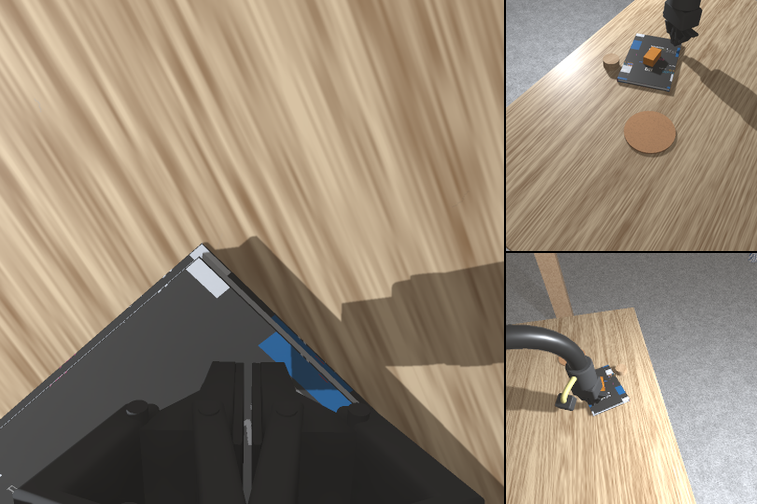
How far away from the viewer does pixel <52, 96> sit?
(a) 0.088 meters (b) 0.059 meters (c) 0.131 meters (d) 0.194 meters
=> c
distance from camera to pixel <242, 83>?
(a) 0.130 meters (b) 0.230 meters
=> a
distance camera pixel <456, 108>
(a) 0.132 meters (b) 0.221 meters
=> a
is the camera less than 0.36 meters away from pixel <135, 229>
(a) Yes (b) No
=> a
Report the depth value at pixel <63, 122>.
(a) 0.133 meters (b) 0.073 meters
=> a
